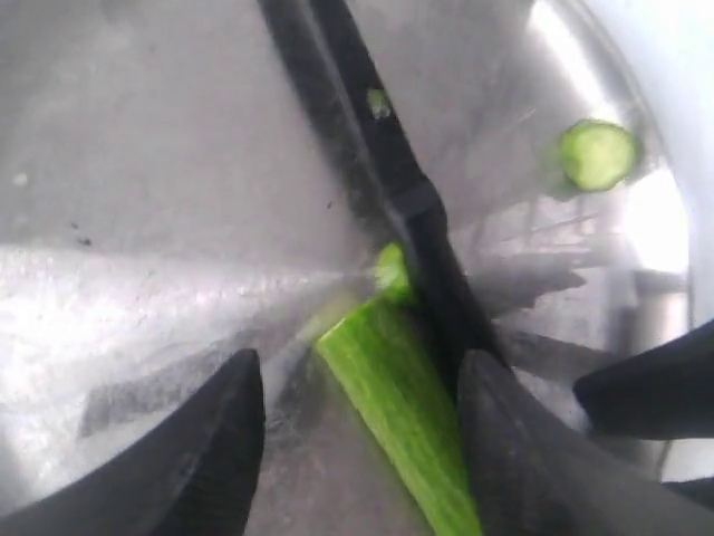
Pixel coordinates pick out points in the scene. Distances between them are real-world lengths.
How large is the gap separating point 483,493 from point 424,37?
159mm

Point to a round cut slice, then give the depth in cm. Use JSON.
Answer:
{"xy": [597, 154], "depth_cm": 21.1}

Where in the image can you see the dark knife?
(369, 145)

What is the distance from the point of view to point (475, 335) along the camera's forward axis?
0.168 meters

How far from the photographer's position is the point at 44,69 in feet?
0.521

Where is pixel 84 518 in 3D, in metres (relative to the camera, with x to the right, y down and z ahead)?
(-0.030, 0.031, 0.062)

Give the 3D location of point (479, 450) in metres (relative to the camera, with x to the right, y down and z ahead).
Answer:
(0.023, 0.039, 0.104)

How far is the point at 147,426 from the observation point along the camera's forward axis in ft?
0.495

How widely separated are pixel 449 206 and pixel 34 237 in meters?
0.128

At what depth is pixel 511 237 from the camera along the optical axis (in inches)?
7.80

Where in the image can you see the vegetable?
[401, 412]

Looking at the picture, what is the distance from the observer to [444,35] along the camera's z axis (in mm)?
206

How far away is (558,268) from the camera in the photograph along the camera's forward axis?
202 millimetres

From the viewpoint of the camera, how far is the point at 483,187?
0.201 metres

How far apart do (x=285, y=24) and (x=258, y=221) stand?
0.223 ft

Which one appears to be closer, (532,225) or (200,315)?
(200,315)

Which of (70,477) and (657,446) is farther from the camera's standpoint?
(657,446)

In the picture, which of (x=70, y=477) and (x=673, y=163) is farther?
(x=673, y=163)

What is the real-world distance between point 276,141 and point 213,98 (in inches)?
0.89

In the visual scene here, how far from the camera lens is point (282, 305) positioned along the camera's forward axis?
166mm
